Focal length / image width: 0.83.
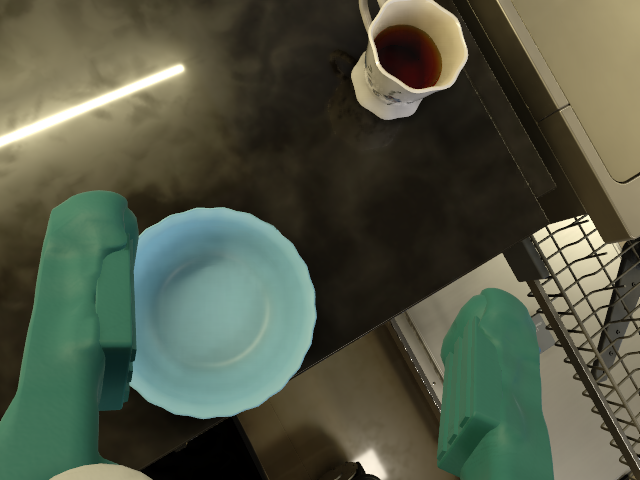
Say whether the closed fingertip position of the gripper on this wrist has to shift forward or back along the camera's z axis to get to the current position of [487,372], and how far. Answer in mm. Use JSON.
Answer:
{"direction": "back", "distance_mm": 21}

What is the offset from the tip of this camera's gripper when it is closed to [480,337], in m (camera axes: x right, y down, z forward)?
(0.037, 0.011, -0.012)

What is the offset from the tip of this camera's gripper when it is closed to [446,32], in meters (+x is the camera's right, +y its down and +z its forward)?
(0.092, -0.153, 0.247)

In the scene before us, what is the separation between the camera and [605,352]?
0.799 m

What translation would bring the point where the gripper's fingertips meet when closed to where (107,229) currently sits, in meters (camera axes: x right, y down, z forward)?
(-0.035, -0.011, -0.024)

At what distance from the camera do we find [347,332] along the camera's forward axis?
1.241 feet

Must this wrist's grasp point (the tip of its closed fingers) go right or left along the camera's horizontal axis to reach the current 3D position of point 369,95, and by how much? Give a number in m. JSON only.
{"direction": "right", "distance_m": 0.041}

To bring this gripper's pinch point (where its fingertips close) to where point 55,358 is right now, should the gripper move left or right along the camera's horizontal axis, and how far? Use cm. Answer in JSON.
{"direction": "left", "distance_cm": 3.4}

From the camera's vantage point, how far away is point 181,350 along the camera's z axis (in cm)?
35.1

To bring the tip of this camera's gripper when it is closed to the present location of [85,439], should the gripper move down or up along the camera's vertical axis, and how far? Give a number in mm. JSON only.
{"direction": "down", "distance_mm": 16}

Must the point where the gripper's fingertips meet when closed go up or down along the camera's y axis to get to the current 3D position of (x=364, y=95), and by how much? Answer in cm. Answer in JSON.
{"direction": "up", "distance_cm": 11.7}

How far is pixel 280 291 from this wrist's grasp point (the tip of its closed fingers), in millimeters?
238

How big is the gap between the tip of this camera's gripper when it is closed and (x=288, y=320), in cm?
23.3

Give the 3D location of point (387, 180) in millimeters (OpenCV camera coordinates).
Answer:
(51, -45, 402)

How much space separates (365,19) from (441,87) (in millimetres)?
81

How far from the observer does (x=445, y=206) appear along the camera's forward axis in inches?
16.08

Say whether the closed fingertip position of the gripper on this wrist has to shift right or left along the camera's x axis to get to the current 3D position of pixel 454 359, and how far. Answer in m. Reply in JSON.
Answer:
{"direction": "right", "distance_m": 0.033}

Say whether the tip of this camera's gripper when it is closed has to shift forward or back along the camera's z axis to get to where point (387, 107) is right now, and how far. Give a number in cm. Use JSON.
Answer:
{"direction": "forward", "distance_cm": 27.6}

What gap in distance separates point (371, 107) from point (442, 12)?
0.081m

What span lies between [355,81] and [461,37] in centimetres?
8.2
